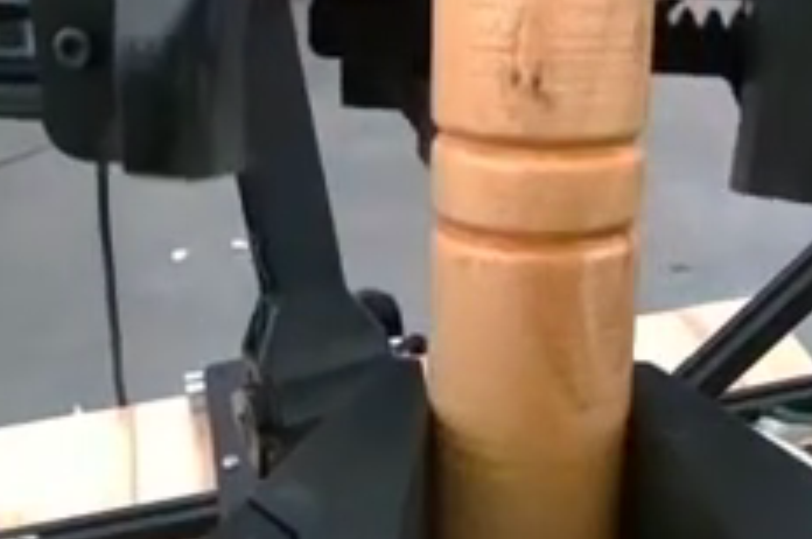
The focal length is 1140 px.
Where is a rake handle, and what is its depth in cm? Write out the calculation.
Location: (540, 288)
Endpoints: (429, 354), (632, 365)
Size in the image = √((632 − 429)² + (365 − 354)²) = 203 px
Actual size ≈ 1.6 cm
Depth = focal length × actual size ÷ size in the image = 1140 × 1.6 ÷ 203 = 9.0 cm
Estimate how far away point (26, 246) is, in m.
2.50
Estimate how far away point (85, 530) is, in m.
0.67
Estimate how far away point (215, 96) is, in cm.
9.9
